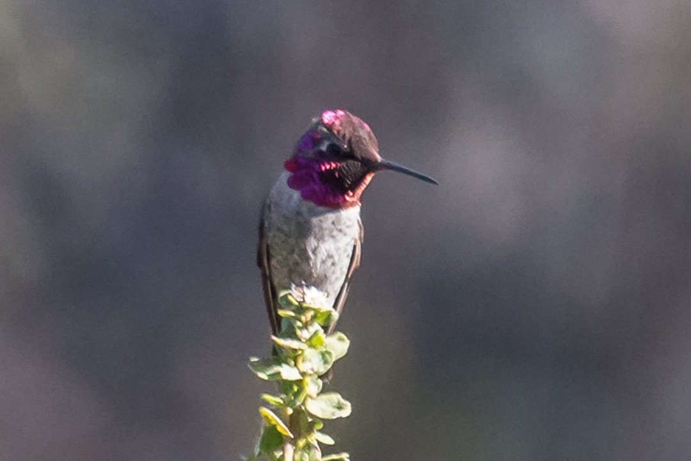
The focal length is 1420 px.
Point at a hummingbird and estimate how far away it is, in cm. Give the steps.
Pixel: (319, 210)
Edge pixels: (276, 333), (354, 115)
Size in the image = √((354 − 276)² + (333 − 115)²) = 232 px
Actual size ≈ 6.7 cm
Distance from the camera = focal length × actual size ÷ size in the image = 1420 × 6.7 ÷ 232 = 41.0 cm
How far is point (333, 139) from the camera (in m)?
0.383
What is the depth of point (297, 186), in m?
0.405
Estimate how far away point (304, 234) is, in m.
0.415
